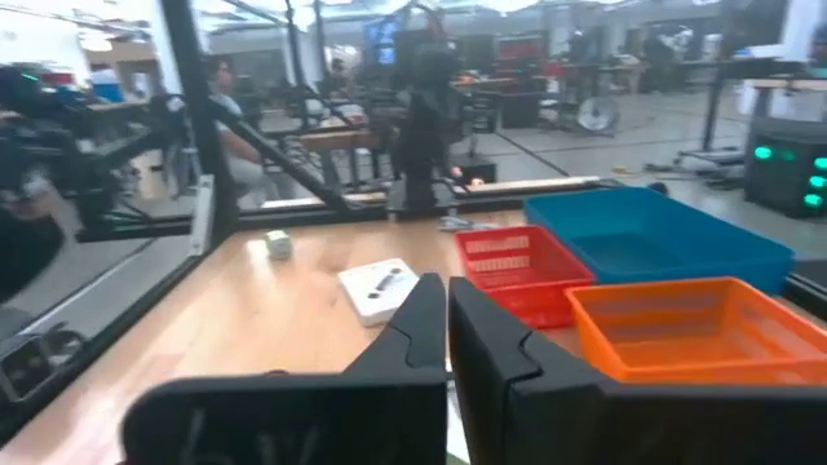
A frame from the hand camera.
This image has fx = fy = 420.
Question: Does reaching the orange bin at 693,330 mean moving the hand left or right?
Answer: right

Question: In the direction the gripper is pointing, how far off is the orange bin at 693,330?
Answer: roughly 8.9 inches

